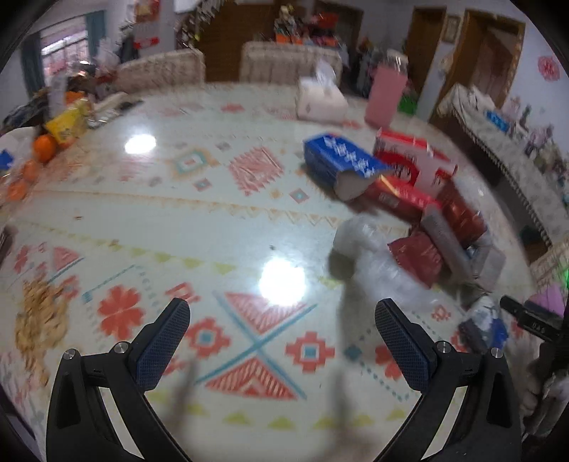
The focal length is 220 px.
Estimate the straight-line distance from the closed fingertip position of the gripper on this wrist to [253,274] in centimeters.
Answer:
5.2

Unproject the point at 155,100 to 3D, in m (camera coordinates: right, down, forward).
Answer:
(-0.346, -0.371, 0.433)

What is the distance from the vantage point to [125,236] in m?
0.181

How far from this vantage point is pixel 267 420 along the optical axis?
0.355 ft

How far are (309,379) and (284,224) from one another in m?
0.140

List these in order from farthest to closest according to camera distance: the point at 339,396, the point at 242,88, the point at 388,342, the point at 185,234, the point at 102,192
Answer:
the point at 242,88 → the point at 102,192 → the point at 185,234 → the point at 339,396 → the point at 388,342

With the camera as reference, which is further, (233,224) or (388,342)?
(233,224)

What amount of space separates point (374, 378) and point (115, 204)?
0.318m

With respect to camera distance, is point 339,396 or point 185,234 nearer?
point 339,396

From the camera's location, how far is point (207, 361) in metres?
0.130

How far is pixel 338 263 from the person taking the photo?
0.191 meters

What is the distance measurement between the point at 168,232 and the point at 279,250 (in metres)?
0.109

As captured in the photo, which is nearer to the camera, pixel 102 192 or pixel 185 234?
pixel 185 234

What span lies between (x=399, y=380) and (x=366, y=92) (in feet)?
13.631

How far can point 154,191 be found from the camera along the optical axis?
0.727 ft

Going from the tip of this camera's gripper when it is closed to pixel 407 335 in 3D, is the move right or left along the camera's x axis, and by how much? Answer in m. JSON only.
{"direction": "right", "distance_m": 0.052}

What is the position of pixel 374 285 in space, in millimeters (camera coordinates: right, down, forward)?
(68, 36, 149)

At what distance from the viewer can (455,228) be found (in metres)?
0.213

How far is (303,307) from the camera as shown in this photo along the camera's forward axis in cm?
16.3

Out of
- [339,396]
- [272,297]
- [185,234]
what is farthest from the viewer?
[185,234]

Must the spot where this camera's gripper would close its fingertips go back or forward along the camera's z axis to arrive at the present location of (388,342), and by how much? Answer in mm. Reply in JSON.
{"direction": "back", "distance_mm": 42}

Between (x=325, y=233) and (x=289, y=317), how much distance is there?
90 millimetres

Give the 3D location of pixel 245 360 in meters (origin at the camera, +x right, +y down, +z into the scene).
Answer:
(-0.026, 0.087, 0.134)

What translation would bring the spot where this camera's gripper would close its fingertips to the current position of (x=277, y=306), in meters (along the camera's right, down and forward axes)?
(-0.004, 0.019, 0.031)

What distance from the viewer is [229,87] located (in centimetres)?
48.9

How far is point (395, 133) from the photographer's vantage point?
0.842ft

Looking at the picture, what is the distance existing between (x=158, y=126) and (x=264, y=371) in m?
0.422
